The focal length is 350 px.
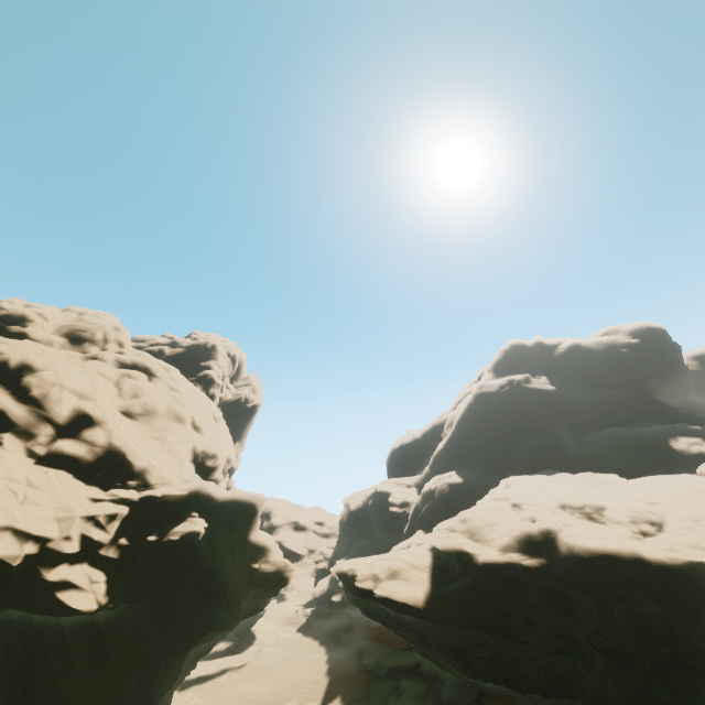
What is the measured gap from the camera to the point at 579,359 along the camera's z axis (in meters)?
69.4

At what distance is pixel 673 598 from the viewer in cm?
2025

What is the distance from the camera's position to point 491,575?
24.9 meters

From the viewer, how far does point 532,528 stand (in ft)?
83.5

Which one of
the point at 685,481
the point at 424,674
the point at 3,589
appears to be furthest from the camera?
the point at 424,674

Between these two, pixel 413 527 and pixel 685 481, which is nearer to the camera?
pixel 685 481

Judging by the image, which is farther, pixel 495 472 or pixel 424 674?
pixel 495 472

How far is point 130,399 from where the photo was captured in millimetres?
27906

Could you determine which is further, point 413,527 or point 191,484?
point 413,527

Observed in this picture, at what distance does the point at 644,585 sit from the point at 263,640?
4787 cm

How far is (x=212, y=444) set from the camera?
1272 inches

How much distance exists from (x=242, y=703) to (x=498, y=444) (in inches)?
1878

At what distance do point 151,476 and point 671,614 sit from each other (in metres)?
30.8

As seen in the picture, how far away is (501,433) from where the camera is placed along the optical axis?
60062 mm

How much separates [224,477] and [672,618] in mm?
34482

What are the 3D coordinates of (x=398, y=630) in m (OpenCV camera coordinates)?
(4.06, 24.73, 31.34)

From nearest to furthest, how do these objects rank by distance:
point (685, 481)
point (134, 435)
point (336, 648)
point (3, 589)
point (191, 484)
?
1. point (3, 589)
2. point (191, 484)
3. point (134, 435)
4. point (685, 481)
5. point (336, 648)

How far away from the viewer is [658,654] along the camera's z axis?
1945 cm

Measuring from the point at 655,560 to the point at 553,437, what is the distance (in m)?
34.3

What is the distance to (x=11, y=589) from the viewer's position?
14711 mm

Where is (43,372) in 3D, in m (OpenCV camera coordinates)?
(-21.50, 1.42, 24.53)

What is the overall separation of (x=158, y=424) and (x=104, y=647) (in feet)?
44.6

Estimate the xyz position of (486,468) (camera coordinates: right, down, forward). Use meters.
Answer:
(21.33, 18.52, 56.19)
